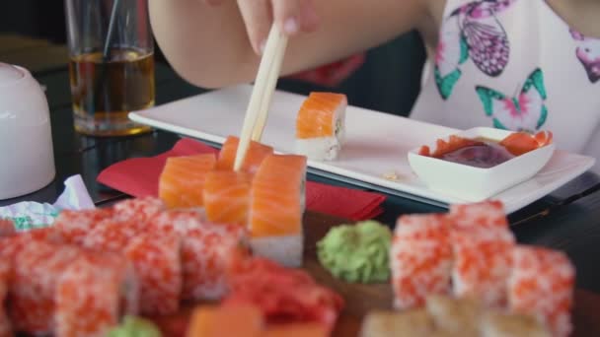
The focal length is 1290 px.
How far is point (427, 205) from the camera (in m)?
0.774
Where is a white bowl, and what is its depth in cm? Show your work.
Location: (475, 175)
Edges: (416, 174), (549, 160)
Apparent span = √((549 − 416)² + (174 − 160)²) = 134 px
Real span ≈ 7.9 cm
Distance = focal length × real span / apparent span = 1290 × 7.9 / 134 = 76.1 cm
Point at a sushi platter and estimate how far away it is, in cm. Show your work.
Location: (358, 152)
Edges: (133, 112), (583, 171)
Apparent span = √((583 − 133)² + (171 − 112)²) = 454 px
Real span ≈ 31.1 cm
Distance = focal length × real span / apparent span = 1290 × 31.1 / 454 = 88.4 cm
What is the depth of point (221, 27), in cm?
95.1
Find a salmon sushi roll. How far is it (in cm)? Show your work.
Location: (278, 209)
Edges: (276, 260), (280, 155)
Apparent span = √((280 − 276)² + (260 − 155)²) = 105 px
Real span ≈ 5.5 cm
Distance = focal length × real span / apparent span = 1290 × 5.5 / 105 = 67.6 cm
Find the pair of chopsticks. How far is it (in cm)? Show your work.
Location: (262, 94)
Edges: (238, 168), (277, 27)
Apparent span = √((277 − 238)² + (168 − 27)²) = 146 px
Real span ≈ 8.3 cm
Distance = focal length × real span / apparent span = 1290 × 8.3 / 146 = 73.3 cm
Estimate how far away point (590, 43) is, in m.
0.974
